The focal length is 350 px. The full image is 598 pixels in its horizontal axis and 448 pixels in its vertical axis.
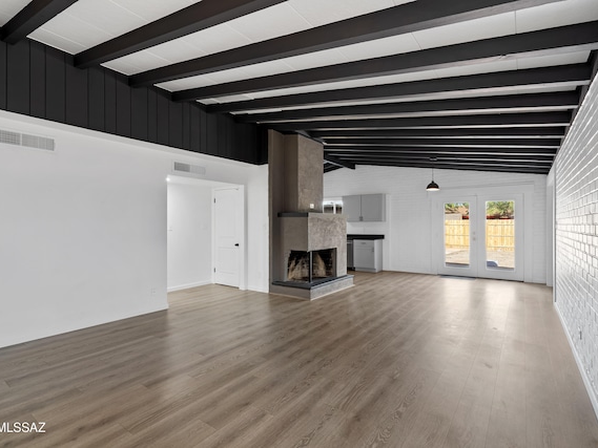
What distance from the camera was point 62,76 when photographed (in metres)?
3.80

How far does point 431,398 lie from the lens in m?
2.71

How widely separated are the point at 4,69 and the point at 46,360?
2.88 metres

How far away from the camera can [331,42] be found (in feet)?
9.46

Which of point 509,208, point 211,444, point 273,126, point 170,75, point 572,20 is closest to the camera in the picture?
point 211,444

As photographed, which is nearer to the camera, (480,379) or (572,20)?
(572,20)

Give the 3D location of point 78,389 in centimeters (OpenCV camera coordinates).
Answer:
(-177, 133, 278)

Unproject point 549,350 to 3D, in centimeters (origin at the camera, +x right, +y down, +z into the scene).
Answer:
(259, 132, 373)

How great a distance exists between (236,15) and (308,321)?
364 cm

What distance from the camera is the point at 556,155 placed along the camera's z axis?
5.59m

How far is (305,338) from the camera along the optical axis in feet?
13.4

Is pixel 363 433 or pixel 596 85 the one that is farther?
pixel 596 85

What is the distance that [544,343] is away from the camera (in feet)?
13.0

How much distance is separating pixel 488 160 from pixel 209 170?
5.26 meters

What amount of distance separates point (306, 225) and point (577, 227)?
389 centimetres

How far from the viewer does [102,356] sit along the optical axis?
3.47 m

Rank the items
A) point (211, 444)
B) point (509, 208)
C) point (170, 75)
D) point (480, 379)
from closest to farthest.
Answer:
point (211, 444) → point (480, 379) → point (170, 75) → point (509, 208)

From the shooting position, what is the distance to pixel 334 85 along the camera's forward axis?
13.6ft

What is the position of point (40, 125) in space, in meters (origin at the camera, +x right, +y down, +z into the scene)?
(-2.92, -1.11, 3.90)

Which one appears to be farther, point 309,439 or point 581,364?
point 581,364

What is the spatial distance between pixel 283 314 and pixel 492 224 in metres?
5.89

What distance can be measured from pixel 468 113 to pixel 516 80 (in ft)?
4.36

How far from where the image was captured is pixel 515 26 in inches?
105
